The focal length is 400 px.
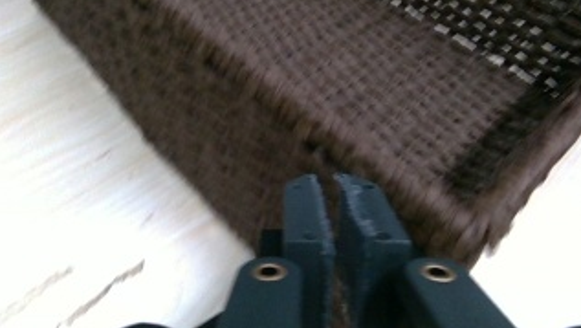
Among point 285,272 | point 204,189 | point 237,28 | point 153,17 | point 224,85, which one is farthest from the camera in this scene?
point 237,28

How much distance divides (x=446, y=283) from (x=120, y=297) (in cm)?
18.3

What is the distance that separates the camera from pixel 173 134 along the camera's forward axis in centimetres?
22.5

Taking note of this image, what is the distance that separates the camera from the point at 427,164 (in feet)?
0.860

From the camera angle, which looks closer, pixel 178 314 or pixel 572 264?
pixel 178 314

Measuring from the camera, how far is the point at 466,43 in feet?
1.115

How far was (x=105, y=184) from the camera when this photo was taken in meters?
0.242

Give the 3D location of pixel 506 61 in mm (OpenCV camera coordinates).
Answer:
(176, -83, 324)

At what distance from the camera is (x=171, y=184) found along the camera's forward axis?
24.5 cm

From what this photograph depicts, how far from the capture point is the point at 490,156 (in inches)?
10.59

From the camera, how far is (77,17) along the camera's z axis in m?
0.262

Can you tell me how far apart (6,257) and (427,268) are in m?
0.228

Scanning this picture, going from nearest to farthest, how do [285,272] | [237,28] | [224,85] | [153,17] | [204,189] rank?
[285,272] < [224,85] < [153,17] < [204,189] < [237,28]

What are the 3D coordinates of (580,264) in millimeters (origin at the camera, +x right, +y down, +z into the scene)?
(172, 60, 230)

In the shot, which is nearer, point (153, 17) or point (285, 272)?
point (285, 272)

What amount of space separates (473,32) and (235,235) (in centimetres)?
26.0

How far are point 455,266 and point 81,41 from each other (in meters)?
0.298

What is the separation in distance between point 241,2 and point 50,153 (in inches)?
8.01

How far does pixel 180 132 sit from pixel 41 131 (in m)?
0.118

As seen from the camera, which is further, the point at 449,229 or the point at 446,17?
the point at 446,17

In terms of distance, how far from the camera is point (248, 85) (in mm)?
134

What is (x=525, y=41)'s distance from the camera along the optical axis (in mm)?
307

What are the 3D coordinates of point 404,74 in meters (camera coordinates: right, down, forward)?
(0.089, -0.070, 0.315)
